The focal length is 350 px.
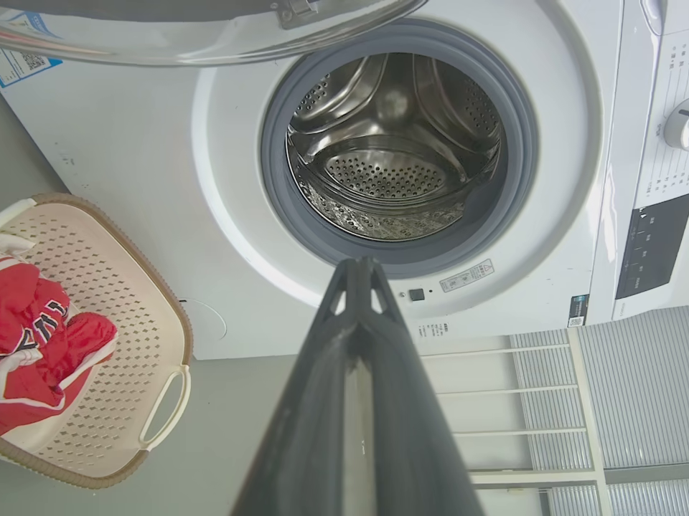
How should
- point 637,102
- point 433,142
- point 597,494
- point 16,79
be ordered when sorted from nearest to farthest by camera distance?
point 637,102 → point 16,79 → point 433,142 → point 597,494

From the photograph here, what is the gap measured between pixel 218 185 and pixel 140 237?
0.16 metres

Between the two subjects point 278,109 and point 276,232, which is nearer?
point 278,109

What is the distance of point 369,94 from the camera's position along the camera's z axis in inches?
29.46

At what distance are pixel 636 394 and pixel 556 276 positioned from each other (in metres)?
1.58

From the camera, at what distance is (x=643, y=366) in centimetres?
153.0

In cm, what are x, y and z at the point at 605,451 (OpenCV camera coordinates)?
(118.5, 88.8, 152.2)

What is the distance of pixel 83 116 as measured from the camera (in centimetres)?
44.5

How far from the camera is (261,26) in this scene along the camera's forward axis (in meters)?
0.37

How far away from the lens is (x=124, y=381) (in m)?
0.52

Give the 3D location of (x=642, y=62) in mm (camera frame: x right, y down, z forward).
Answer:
(301, -198, 323)

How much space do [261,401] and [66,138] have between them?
761mm

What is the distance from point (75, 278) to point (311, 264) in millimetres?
322

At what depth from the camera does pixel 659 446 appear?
1441mm

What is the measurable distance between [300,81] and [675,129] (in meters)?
0.42

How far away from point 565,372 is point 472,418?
0.52m

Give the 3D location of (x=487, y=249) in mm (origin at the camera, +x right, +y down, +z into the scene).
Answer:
(205, -13, 497)

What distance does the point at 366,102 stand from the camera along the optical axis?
75.9 centimetres

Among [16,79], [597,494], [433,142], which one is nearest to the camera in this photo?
[16,79]

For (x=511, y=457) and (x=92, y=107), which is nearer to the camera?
(x=92, y=107)

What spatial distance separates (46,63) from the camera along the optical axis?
0.41m

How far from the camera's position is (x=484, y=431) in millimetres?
1775

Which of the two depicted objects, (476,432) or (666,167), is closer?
(666,167)
